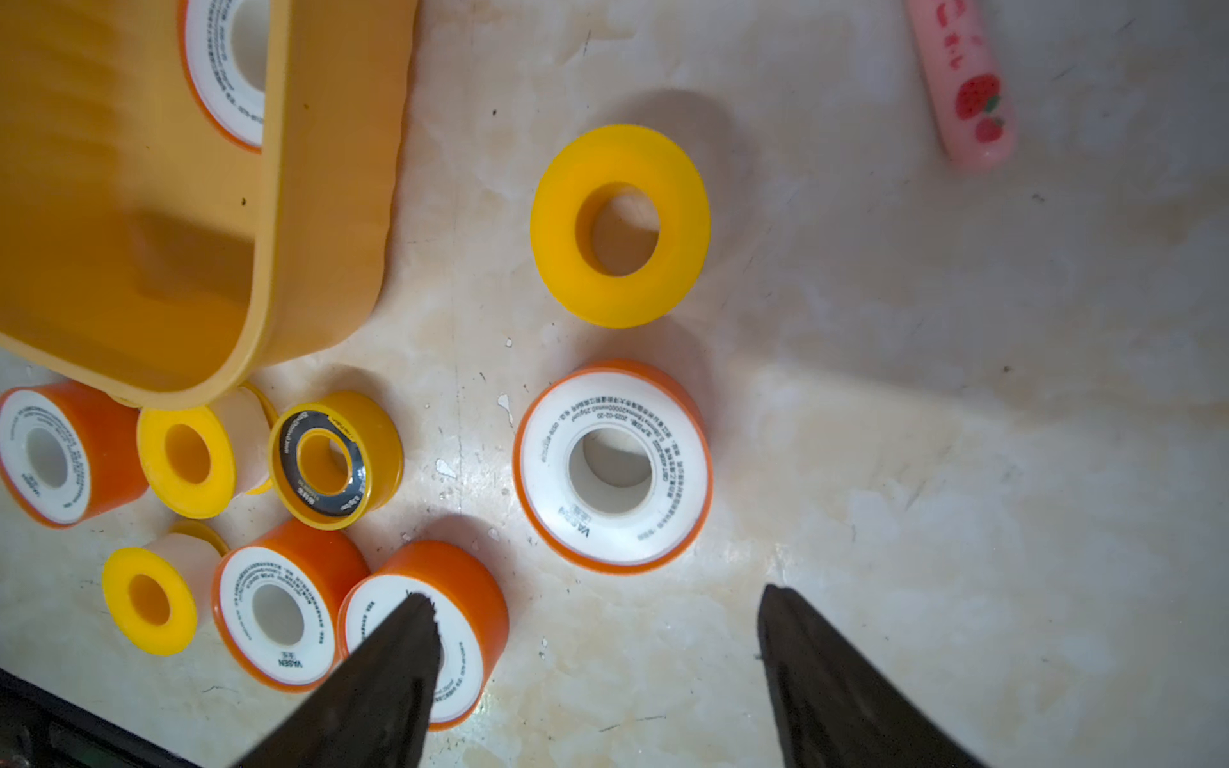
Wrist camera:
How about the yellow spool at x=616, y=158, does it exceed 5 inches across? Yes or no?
no
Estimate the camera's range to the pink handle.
4.9 inches
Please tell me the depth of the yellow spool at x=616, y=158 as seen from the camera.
5.3 inches
